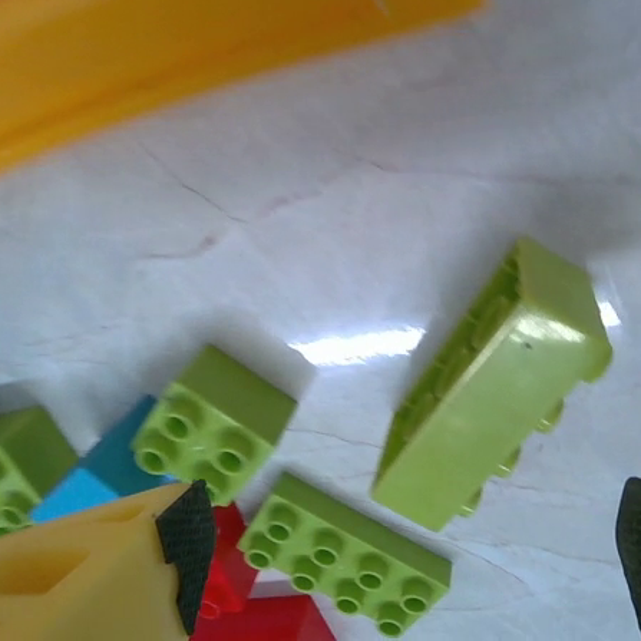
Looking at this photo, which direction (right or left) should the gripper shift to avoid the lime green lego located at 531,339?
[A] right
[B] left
[B]
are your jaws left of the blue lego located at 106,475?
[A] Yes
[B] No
[B]
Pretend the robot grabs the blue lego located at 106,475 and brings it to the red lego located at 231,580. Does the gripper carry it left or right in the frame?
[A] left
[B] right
[B]
